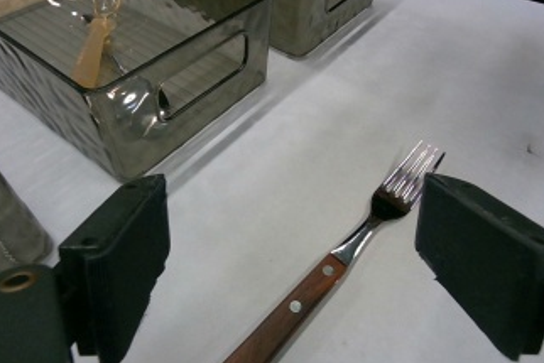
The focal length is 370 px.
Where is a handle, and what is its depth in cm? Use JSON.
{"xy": [261, 345], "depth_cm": 17.0}
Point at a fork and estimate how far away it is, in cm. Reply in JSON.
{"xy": [396, 198], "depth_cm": 23.6}
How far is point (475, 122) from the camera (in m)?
0.29
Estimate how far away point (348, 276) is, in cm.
20.3
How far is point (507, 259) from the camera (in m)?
0.07
